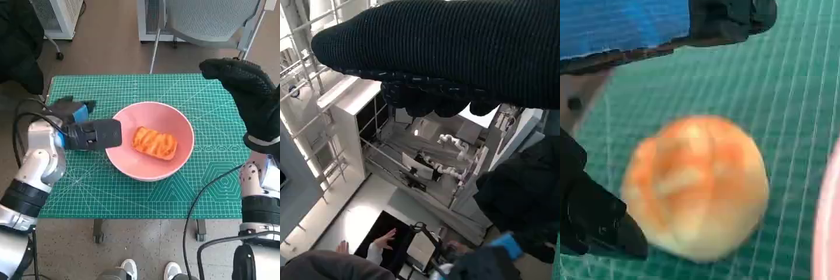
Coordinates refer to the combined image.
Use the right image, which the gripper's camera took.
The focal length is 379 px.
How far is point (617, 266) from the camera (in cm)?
20.7
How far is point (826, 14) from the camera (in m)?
0.297
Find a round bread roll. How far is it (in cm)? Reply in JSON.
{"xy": [696, 186], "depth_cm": 17.5}
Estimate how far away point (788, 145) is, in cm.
22.6
